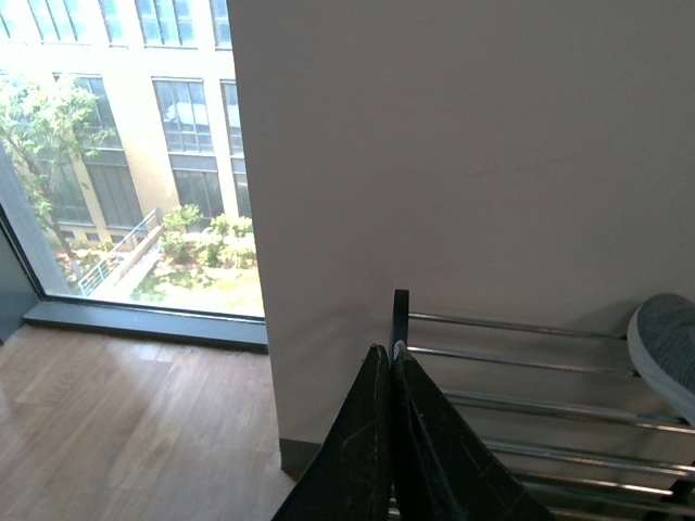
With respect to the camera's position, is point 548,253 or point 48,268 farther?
point 48,268

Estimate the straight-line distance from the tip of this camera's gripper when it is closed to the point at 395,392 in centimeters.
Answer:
2.0

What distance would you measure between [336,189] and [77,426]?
90.3 centimetres

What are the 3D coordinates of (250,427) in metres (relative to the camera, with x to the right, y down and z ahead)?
(-0.217, 0.362, 0.971)

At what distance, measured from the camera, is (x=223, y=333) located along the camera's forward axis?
46.93 inches

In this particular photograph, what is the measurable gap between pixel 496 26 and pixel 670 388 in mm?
373

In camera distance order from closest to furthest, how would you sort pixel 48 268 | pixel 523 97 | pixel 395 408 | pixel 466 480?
1. pixel 466 480
2. pixel 395 408
3. pixel 523 97
4. pixel 48 268

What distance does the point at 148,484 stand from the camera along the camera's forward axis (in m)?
0.86

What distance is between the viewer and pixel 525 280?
1.651 ft

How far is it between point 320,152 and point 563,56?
0.791 ft

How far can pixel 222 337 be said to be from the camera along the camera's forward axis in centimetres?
118.5

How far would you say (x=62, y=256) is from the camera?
3.851ft

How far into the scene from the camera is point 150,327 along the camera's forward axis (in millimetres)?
1218

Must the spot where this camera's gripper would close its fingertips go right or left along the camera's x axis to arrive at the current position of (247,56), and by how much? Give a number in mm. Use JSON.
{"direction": "left", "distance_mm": 106}

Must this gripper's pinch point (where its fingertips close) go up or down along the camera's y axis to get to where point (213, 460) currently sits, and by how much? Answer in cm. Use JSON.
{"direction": "down", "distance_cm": 38.6}

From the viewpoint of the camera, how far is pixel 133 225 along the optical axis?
105.1 cm

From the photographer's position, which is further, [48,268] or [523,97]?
[48,268]

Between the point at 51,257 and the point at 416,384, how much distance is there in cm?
137.7

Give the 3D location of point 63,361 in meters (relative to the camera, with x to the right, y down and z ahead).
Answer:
(-0.762, 0.258, 1.154)

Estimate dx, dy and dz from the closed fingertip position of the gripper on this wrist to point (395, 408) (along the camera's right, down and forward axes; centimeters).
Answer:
(0.0, 0.6, -2.0)

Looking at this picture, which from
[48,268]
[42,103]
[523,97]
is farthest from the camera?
[48,268]

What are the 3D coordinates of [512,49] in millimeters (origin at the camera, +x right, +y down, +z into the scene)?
(145, -191, 378)

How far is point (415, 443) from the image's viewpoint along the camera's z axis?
73mm

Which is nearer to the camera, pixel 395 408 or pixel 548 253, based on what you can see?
pixel 395 408

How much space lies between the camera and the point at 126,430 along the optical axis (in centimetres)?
96.8

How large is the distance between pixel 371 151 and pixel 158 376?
92.4cm

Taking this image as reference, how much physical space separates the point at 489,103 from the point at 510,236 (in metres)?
0.15
